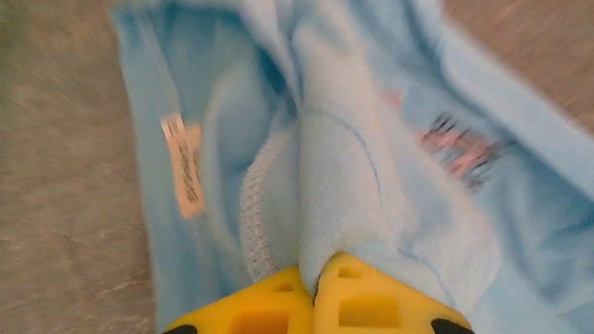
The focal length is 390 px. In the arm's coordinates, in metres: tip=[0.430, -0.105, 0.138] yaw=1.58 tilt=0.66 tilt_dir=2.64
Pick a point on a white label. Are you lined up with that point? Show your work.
White label: at (184, 164)
Going straight down, the gripper lands at: (242, 225)
Error right in the picture ≈ -0.029 m
Error up in the picture ≈ 0.032 m
Picture right, in the arm's axes = (cos(yaw), sin(yaw)) = (cos(1.58), sin(1.58)) = (-0.009, 1.000)
Picture up, in the arm's axes = (-sin(yaw), cos(yaw)) = (-1.000, -0.009)
Move = error right · picture right + error up · picture up = -0.029 · (-0.009, 1.000) + 0.032 · (-1.000, -0.009) = (-0.032, -0.029) m
Goal = tip + move = (0.430, -0.105) + (-0.032, -0.029) = (0.398, -0.134) m
Distance to move = √((-0.032)² + (-0.029)²) = 0.043 m
Lined up (within 0.02 m)? 0.043 ≥ 0.02, so no
